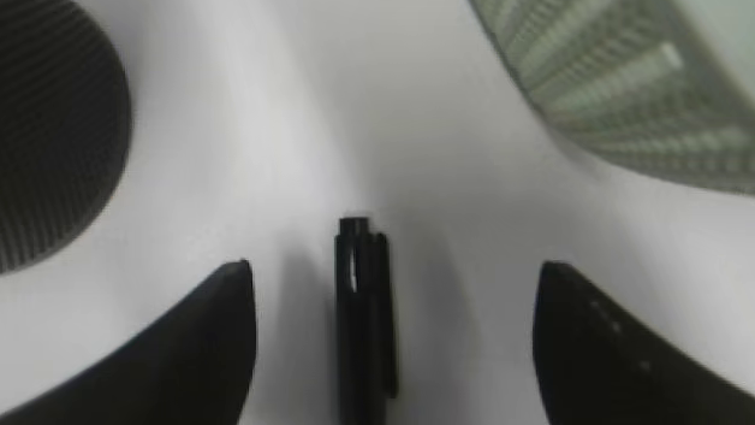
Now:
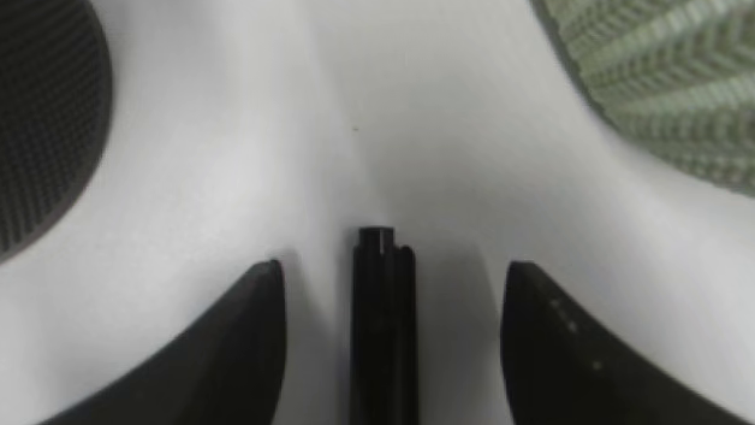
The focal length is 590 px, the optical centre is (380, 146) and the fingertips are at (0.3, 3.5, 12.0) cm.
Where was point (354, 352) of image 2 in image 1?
[339, 325]
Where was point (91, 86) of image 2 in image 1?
[110, 108]
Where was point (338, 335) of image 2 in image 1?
[326, 312]
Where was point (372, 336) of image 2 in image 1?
[352, 310]
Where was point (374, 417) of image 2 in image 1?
[356, 374]
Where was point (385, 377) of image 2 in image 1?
[365, 343]
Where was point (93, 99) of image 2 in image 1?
[113, 120]
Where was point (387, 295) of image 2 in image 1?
[364, 275]
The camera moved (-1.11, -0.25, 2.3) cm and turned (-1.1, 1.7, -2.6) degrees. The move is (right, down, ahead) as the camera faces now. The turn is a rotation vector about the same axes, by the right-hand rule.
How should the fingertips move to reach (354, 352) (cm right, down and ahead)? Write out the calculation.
Match in image 1: (339, 325)
Lens distortion: small
Without the rotation = (339, 325) rotated by (1.1, -1.7, 2.6) degrees = (314, 311)
Parallax in y = 311 - 352 = -41 px
Pixels from centre = 311 - 146 = 165 px
Depth = (focal length × move down - pixels from centre × move ahead) / parallax = (590 × (-0.25) - 165 × 2.3) / (-41) = (-147.5 - 379.5) / (-41) = -527 / (-41) = 12.9 cm
Right of the camera = (x - centre x) × depth / focal length = (354 - 380) × 12.9 / 590 = -0.6 cm
Down from the camera = (y - centre y) × depth / focal length = (352 - 146) × 12.9 / 590 = 4.5 cm
From the fingertips = (right, down, depth) - fingertips = (-0.6, 4.5, 12.9) - (0.3, 3.5, 12.0) = (-0.9, 1.0, 0.9) cm
Between the fingers? maybe
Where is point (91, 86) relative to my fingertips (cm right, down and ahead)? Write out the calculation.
Match in image 1: (110, 108)
Lens distortion: small
Without the rotation = (110, 108) rotated by (1.1, -1.7, 2.6) degrees = (90, 83)
Parallax in y = 83 - 86 = -3 px, too small to triangulate
Depth by eye ≈ 11.8 cm
Right of the camera = (x - centre x) × depth / focal length = (91 - 380) × 11.8 / 590 = -5.8 cm
Down from the camera = (y - centre y) × depth / focal length = (86 - 146) × 11.8 / 590 = -1.2 cm
From the fingertips = (right, down, depth) - fingertips = (-5.8, -1.2, 11.8) - (0.3, 3.5, 12.0) = (-6.1, -4.7, -0.2) cm
Between the fingers? no
